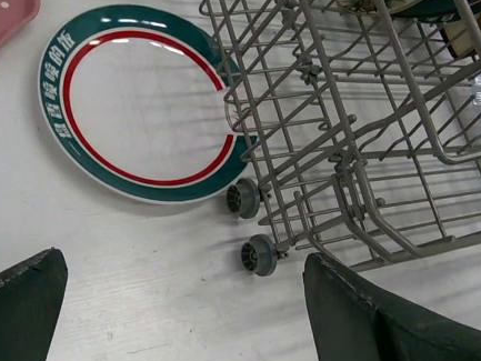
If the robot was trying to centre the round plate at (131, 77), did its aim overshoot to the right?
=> yes
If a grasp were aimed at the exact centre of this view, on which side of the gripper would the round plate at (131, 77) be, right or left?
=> left
